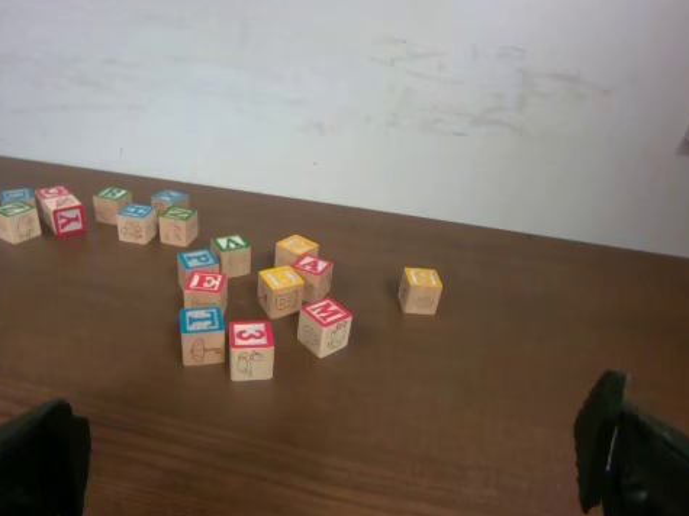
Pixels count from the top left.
Is the spot at <511, 170> farther from the camera than the spot at <174, 470>?
A: No
B: Yes

B: Yes

What depth does the camera see the spot at <177, 147> at?
A: 61.2 centimetres
B: 31.1 centimetres
C: 120.3 centimetres
D: 236.5 centimetres

A: 61.2 centimetres

What's the camera depth reading for the spot at <183, 332>?
A: 64.6 centimetres
B: 129.5 centimetres
C: 32.2 centimetres

C: 32.2 centimetres

